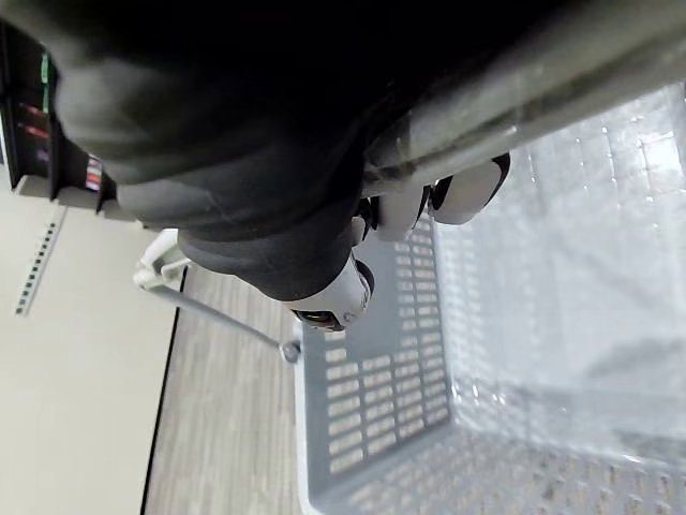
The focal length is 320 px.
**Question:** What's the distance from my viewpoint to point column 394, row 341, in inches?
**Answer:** Somewhere near 12.0 inches.

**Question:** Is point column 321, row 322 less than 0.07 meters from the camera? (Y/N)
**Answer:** N

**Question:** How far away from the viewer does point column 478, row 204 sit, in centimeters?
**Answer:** Point column 478, row 204 sits about 10.2 centimeters away.

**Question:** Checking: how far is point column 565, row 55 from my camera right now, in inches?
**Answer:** I'd estimate 1.7 inches.

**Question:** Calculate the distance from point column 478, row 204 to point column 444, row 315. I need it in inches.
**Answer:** approx 9.8 inches

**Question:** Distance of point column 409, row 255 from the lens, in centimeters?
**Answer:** About 33.2 centimeters from the camera.

